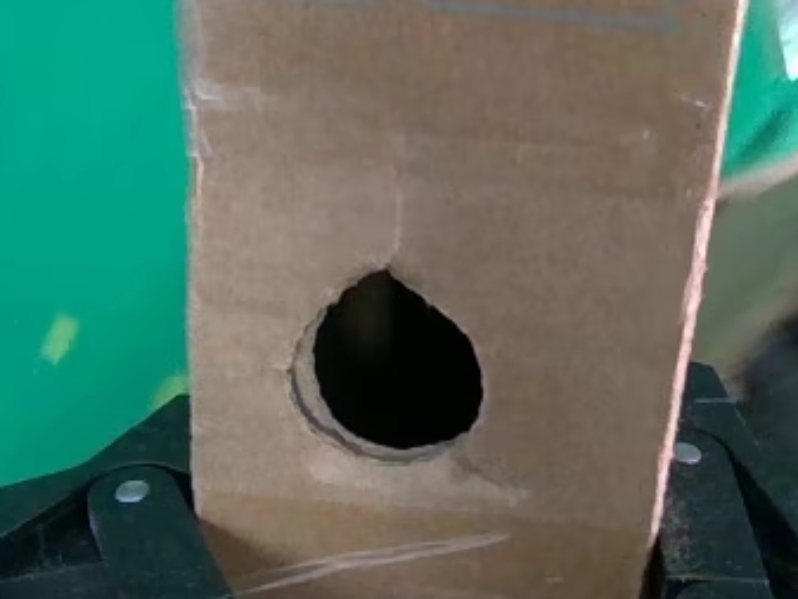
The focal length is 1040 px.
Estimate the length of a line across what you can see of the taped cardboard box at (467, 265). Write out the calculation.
Real span ~ 4.8 cm
Edge pixels: (192, 265), (697, 265)
Span in pixels = 697 - 192 = 505 px
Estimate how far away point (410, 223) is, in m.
0.096
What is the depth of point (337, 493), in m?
0.107
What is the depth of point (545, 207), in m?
0.095
